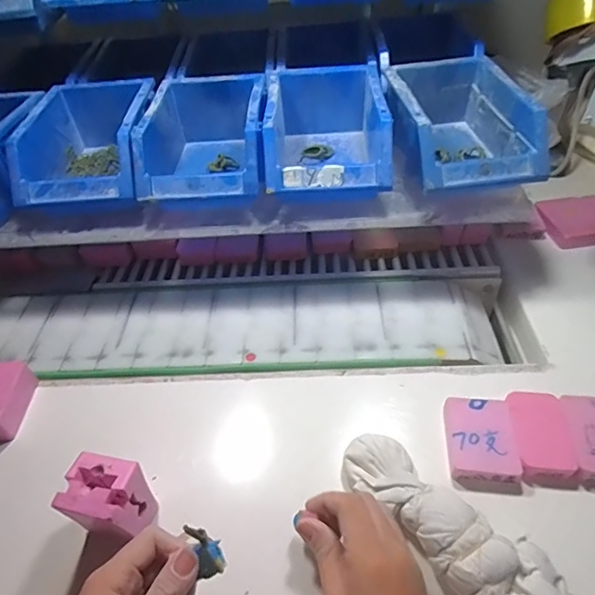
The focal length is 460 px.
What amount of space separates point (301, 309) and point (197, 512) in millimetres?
504

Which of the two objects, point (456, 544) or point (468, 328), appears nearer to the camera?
point (456, 544)

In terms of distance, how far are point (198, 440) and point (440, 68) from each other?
2.207 ft

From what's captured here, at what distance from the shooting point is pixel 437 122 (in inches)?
22.33

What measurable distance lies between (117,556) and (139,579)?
20 millimetres

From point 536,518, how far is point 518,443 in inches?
2.20

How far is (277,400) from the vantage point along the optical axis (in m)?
0.846

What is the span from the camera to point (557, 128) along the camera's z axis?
0.656 meters

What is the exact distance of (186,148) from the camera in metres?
0.573

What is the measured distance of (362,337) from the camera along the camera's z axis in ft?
1.588

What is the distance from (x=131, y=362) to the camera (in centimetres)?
48.4

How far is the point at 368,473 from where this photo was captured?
0.374 meters

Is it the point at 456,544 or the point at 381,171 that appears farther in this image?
the point at 381,171

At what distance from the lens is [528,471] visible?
1.224 feet

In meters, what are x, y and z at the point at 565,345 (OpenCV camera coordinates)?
(0.279, 0.050, 0.484)

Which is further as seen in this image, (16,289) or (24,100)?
(16,289)

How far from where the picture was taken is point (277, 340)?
0.487 metres

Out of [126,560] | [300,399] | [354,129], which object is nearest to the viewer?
[126,560]

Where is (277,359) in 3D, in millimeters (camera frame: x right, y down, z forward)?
(-20, 63, 474)

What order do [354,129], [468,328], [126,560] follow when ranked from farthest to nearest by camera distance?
1. [354,129]
2. [468,328]
3. [126,560]

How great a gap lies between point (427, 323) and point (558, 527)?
0.701 feet

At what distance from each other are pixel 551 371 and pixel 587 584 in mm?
189

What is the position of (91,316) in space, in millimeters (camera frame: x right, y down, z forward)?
(-237, 22, 535)
